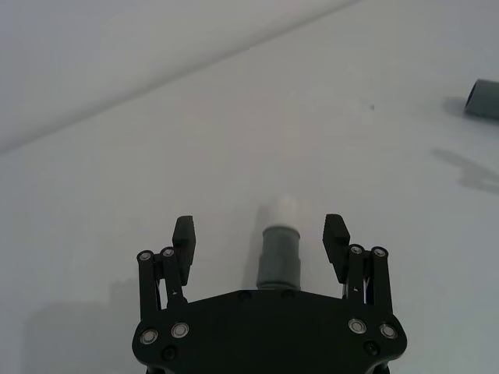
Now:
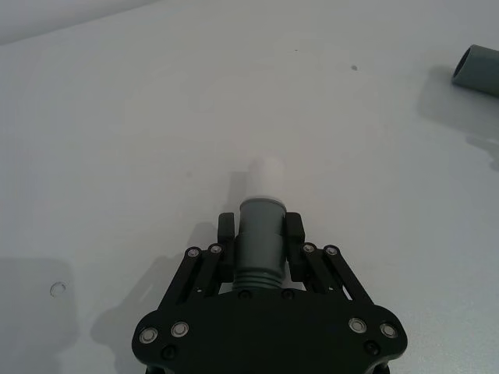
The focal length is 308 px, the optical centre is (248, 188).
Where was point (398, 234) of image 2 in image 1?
[416, 258]
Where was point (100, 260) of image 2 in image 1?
hidden
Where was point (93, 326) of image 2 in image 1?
hidden
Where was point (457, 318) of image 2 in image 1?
[474, 329]
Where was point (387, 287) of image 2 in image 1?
[408, 304]
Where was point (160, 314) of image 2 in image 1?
on the gripper
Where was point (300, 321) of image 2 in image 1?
on the gripper
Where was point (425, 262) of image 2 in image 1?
[442, 281]
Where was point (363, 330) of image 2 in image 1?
on the gripper
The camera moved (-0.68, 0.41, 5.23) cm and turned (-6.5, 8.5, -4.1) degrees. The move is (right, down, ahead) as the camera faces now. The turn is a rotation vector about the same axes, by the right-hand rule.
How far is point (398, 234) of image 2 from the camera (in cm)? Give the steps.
In image 1: (416, 258)
Lens distortion: small
Corrected for the turn = (416, 258) rotated by (6.5, -8.5, 4.1) degrees = (354, 228)
Parallax in x = 354 - 398 = -44 px
Pixels from centre = 354 - 248 = 106 px
Depth = (focal length * move right - pixels from centre * move ahead) / parallax = (308 * (-0.68) - 106 * 5.23) / (-44) = (-209.44 - 554.38) / (-44) = -763.82 / (-44) = 17.4 cm
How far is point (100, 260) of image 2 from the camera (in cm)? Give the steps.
In image 1: hidden, so can't triangulate
Estimated depth ~ 17.4 cm
